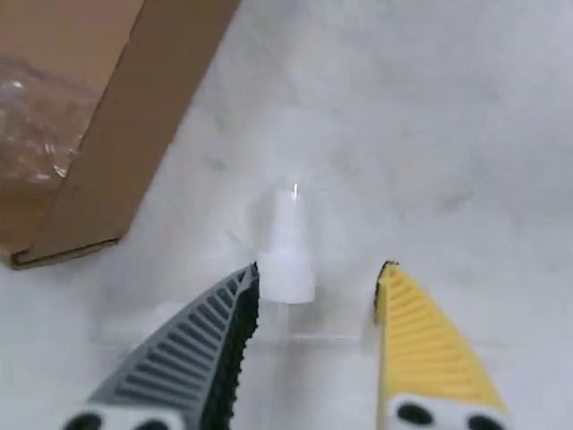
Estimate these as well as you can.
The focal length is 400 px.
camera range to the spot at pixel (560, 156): 13.8 centimeters
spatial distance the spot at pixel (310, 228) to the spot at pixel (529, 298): 8.1 centimeters
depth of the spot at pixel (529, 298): 14.2 centimeters
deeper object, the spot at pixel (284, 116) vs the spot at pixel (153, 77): the spot at pixel (284, 116)
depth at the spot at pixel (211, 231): 16.3 centimeters
